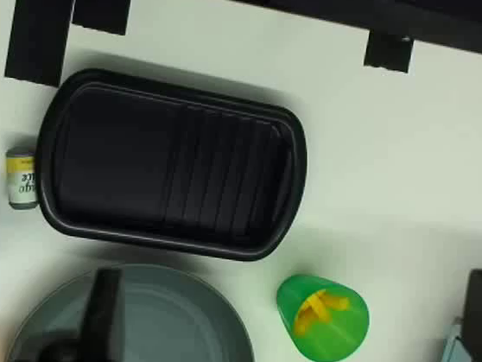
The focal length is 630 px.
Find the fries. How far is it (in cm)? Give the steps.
Position in the image: (320, 309)
Opposite edges: (294, 322), (345, 296)
Size in pixels = sqrt((345 - 294)**2 + (322 - 296)**2) = 57 px
Physical size ~ 5.5 cm
Depth = focal length * physical size / size in pixels = 630 * 5.5 / 57 = 60.8 cm
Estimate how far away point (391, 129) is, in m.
0.652
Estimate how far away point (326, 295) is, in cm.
61.3
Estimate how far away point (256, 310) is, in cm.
67.0
